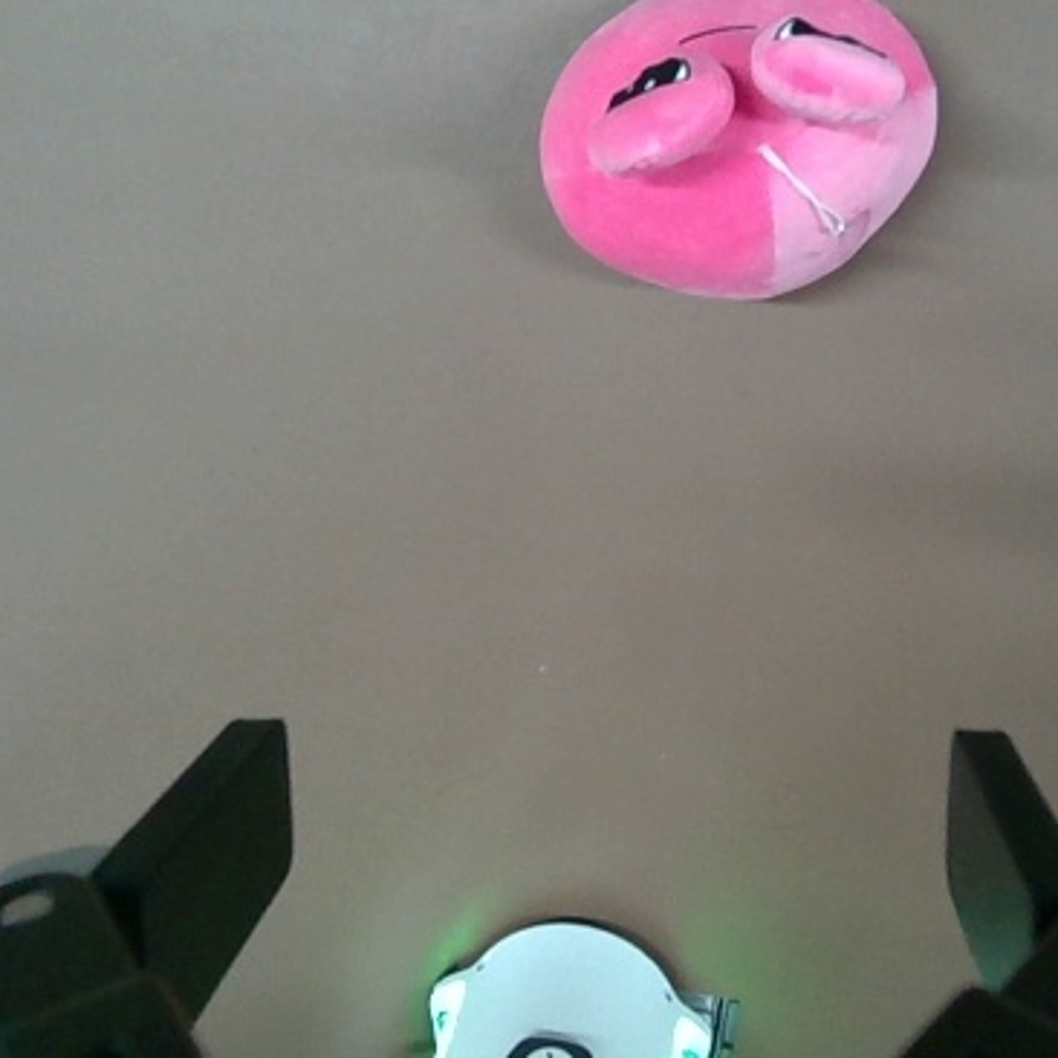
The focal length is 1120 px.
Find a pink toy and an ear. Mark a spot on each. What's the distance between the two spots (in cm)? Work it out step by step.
Pink toy: at (735, 131), depth ≈ 45.2 cm
Ear: at (672, 111), depth ≈ 42.3 cm
Offset in the image plane ≈ 2.5 cm
Depth offset = 45.2 - 42.3 = 2.9 cm
Straight-line distance = √(offset in the image plane² + depth offset²) = √(2.5² + 2.9²) = 3.8 cm
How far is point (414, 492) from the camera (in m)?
0.649
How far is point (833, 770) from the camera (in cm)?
66.5
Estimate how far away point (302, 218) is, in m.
0.622
